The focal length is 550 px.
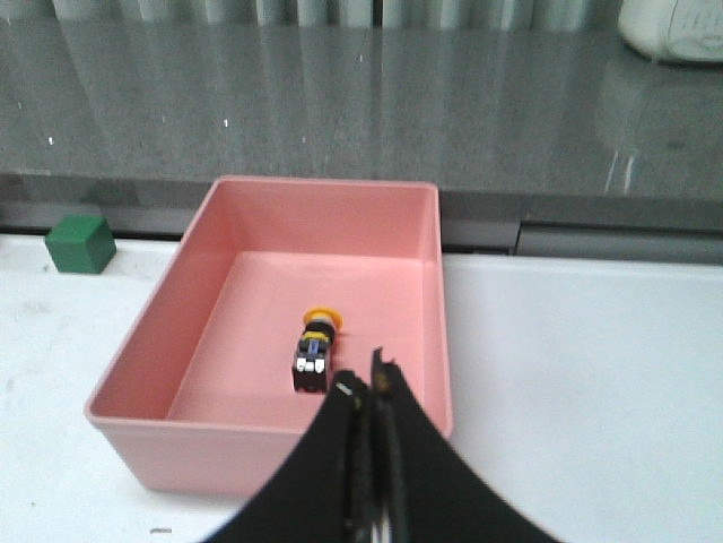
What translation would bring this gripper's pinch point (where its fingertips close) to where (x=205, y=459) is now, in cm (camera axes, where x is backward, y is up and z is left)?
(-26.9, -10.7, 10.9)

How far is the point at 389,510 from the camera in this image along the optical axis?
0.238 feet

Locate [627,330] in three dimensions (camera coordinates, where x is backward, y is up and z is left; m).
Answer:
(-0.564, -0.073, -0.271)

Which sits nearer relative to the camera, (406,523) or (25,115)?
(406,523)

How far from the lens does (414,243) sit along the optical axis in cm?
63.2

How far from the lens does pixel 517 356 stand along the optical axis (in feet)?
1.76

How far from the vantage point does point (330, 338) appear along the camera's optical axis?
51.3 centimetres

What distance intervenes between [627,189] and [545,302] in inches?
5.96

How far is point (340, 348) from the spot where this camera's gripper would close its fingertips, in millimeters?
427

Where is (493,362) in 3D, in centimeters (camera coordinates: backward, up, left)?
(-53.2, -9.9, -12.9)

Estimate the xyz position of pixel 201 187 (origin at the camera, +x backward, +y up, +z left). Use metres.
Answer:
(-0.616, 0.079, 0.173)

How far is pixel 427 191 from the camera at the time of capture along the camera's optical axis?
1.927 feet

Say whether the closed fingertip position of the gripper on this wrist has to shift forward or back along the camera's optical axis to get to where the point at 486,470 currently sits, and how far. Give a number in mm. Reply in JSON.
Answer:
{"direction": "forward", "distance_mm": 330}

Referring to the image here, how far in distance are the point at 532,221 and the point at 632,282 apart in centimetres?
12.7

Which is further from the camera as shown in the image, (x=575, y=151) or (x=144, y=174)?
(x=575, y=151)

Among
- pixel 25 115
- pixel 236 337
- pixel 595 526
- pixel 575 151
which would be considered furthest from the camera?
pixel 25 115

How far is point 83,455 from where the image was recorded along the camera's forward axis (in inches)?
17.98

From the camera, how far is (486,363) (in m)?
0.53

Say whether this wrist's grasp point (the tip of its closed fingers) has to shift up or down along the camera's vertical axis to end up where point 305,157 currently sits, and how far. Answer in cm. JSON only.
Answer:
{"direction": "up", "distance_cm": 15.0}

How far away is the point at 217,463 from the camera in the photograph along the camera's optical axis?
0.39m

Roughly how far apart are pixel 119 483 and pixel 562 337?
1.373 ft

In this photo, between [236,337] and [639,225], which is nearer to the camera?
[236,337]

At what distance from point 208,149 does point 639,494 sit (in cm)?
55.5

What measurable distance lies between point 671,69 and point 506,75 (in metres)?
0.26

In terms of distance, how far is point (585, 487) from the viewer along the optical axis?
1.428ft

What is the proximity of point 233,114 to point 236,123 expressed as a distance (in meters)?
0.03

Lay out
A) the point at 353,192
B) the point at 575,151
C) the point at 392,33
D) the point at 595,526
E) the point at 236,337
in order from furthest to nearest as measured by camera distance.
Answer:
the point at 392,33 → the point at 575,151 → the point at 353,192 → the point at 236,337 → the point at 595,526
